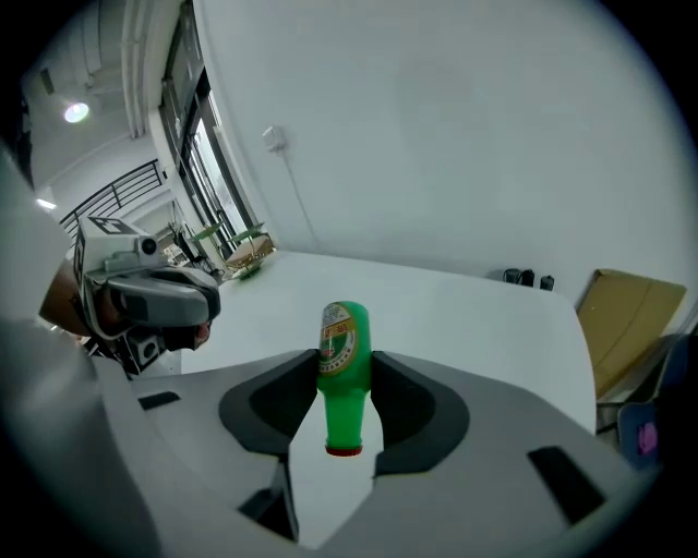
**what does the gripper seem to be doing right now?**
holding a green bottle upside down

**Give me the range from the camera to the small green bottle @ x=344, y=347. In millimetres, please. Number only.**
104

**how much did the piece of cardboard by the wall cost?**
can't tell from the photo

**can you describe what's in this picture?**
a gripper holds an upside-down green bottle with a red cap over a white table against a white wall, with another handheld device on the left and a piece of brown cardboard on the right.

